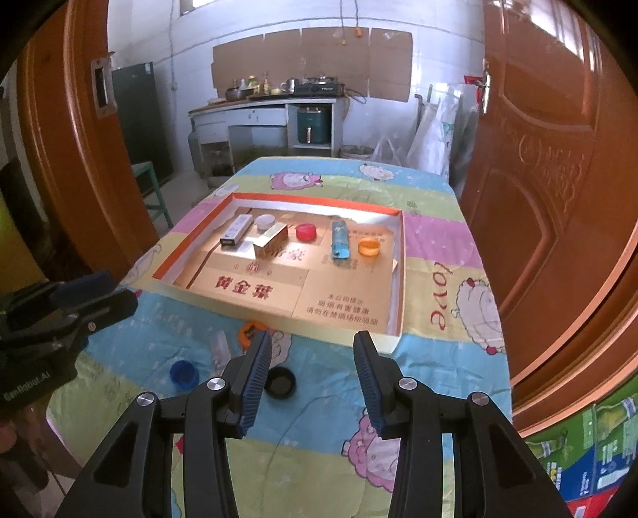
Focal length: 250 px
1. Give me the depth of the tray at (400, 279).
26.7 centimeters.
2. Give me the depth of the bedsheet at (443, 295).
27.9 centimeters.
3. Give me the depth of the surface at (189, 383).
19.8 centimeters.
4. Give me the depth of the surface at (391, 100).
157.2 centimeters.
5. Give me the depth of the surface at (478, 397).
6.3 centimeters.
